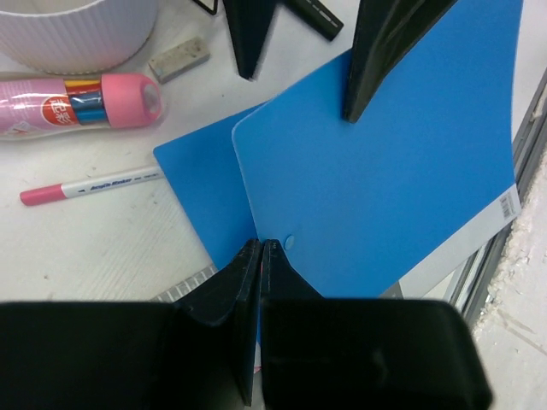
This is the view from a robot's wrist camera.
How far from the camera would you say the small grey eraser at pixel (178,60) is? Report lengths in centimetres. 30 centimetres
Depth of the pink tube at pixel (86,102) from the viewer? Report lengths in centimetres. 25 centimetres
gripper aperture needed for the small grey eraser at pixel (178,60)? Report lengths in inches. 1 inch
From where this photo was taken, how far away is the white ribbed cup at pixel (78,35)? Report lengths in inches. 9 inches
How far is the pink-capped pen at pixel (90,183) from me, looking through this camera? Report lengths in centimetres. 27 centimetres
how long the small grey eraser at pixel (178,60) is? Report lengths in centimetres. 6 centimetres
